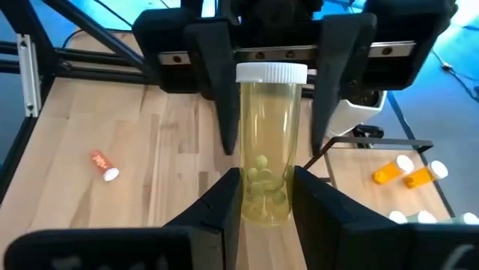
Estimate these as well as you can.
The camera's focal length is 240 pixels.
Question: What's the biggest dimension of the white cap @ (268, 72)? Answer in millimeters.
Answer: Approximately 27 mm.

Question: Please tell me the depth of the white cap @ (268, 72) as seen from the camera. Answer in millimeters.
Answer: Approximately 90 mm.

